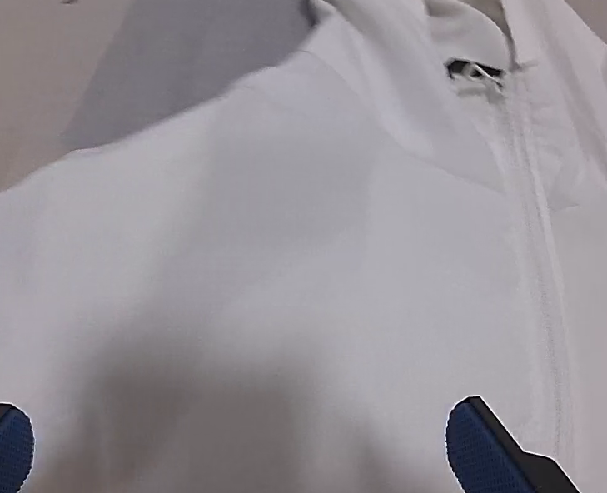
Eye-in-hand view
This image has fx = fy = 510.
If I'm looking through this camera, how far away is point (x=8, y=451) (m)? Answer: About 0.09 m from the camera.
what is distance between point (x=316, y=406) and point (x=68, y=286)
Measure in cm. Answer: About 11 cm apart.
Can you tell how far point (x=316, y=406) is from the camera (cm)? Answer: About 20 cm.
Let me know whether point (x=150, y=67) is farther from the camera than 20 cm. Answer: Yes.
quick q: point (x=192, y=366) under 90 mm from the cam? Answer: No.
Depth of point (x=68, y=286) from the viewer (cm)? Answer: Close to 19 cm.
